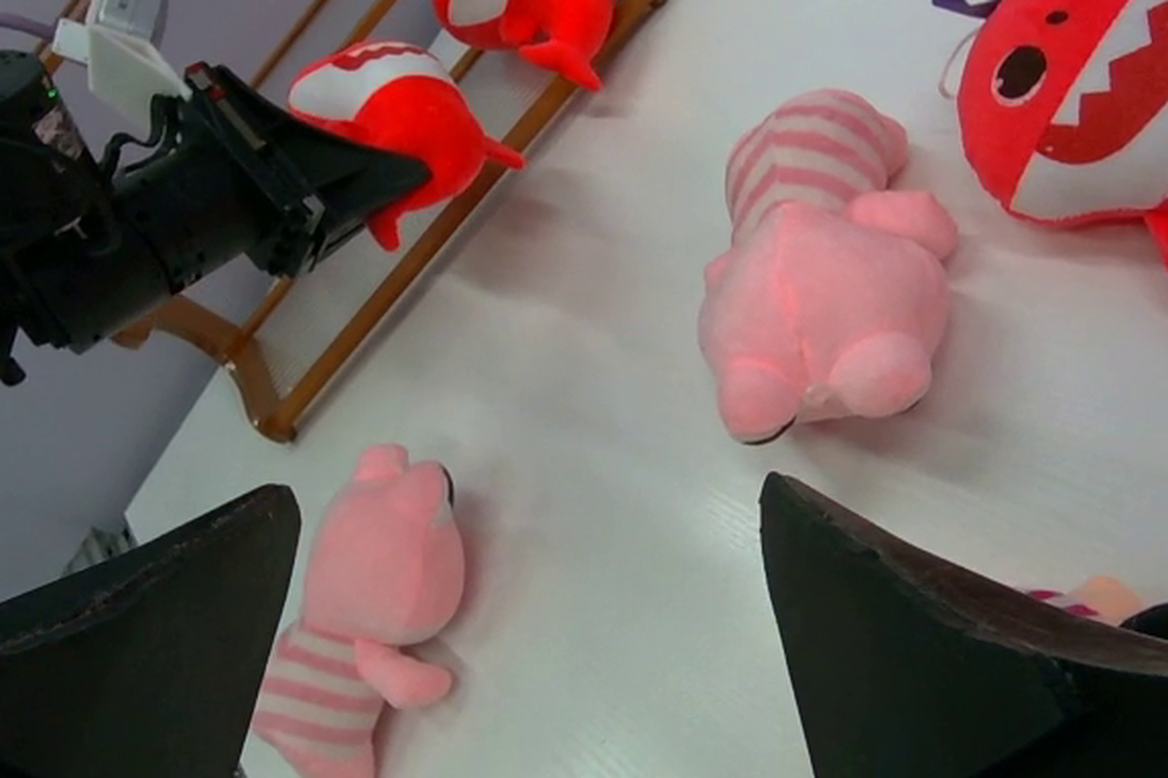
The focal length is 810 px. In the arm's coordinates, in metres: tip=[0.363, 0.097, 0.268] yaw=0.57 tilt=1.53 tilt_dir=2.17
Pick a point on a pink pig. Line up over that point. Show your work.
Pink pig: pixel (384, 571)
Where the gripper would land: (910, 752)
Gap right in the picture ≈ -0.234 m
Gap up in the picture ≈ 0.113 m
Picture right, in the arm's axes = (cos(yaw), sin(yaw)) = (cos(0.57), sin(0.57)) = (0.842, 0.540)
Picture up, in the arm's axes = (-sin(yaw), cos(yaw)) = (-0.540, 0.842)
Move = gap right × picture right + gap up × picture up = -0.234 × (0.842, 0.540) + 0.113 × (-0.540, 0.842) = (-0.258, -0.031) m
Target = tip + move = (0.363, 0.097) + (-0.258, -0.031) = (0.105, 0.066) m
Distance to move = √((-0.258)² + (-0.031)²) = 0.260 m
Already lined up (within 0.02 m)? 0.260 ≥ 0.02, so no
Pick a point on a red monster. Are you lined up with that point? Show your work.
Red monster: pixel (1081, 84)
Where the gripper would land: (910, 752)
Gap right in the picture ≈ 0.143 m
Gap up in the picture ≈ 0.198 m
Picture right, in the arm's axes = (cos(yaw), sin(yaw)) = (cos(0.57), sin(0.57)) = (0.842, 0.540)
Picture up, in the arm's axes = (-sin(yaw), cos(yaw)) = (-0.540, 0.842)
Move = gap right × picture right + gap up × picture up = 0.143 × (0.842, 0.540) + 0.198 × (-0.540, 0.842) = (0.013, 0.244) m
Target = tip + move = (0.363, 0.097) + (0.013, 0.244) = (0.376, 0.341) m
Distance to move = √(0.013² + 0.244²) = 0.244 m
Lined up (within 0.02 m)? 0.244 ≥ 0.02, so no
